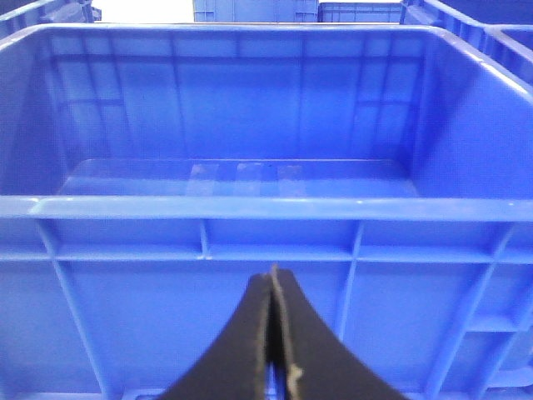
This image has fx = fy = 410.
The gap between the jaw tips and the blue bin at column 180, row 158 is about 38.3 centimetres.
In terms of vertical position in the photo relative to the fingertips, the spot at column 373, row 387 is further down.
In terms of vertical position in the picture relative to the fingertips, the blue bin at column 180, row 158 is further up.
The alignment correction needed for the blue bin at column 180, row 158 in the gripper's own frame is 10.0 centimetres to the left and 6.1 centimetres down.
